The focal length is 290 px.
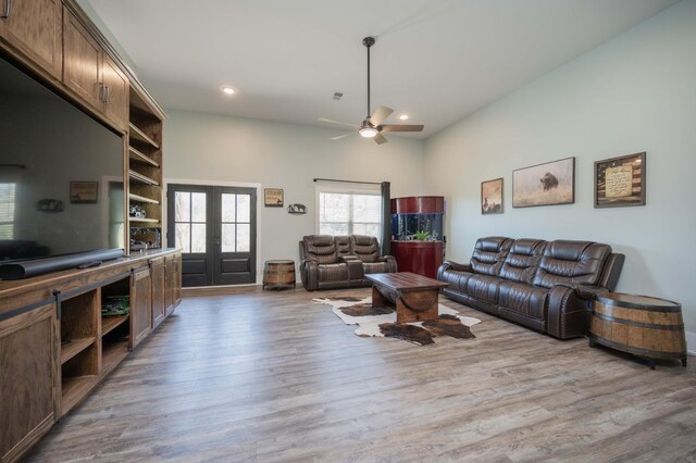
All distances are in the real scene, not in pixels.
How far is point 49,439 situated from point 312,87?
4.69 meters

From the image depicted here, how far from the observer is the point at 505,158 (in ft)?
16.1

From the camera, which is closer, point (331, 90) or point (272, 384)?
point (272, 384)

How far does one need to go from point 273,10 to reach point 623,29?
3913 mm

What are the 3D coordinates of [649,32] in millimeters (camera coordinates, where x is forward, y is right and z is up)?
(3061, 3231, 2136)

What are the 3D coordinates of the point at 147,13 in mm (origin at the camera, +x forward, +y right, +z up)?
(2955, -2074, 2254)

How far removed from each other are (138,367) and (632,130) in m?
5.52

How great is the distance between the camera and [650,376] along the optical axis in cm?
228

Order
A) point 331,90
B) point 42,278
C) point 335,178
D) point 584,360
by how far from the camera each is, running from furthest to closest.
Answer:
point 335,178, point 331,90, point 584,360, point 42,278

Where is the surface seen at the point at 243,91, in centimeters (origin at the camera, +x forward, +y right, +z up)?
(470, -172, 230)

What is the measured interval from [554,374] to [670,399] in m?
0.65

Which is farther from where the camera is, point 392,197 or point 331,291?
point 392,197

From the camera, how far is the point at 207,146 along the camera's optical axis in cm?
565

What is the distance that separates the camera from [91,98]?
7.35 ft

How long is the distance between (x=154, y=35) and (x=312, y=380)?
4082 millimetres

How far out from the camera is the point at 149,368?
7.79 feet

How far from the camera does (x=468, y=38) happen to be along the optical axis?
3375 millimetres

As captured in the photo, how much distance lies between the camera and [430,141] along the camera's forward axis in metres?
6.97

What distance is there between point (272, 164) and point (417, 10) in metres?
3.98

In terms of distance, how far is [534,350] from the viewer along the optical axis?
278cm

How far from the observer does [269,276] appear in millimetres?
5293

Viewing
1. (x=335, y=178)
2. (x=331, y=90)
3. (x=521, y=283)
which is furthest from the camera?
(x=335, y=178)

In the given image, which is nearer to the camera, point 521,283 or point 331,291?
point 521,283
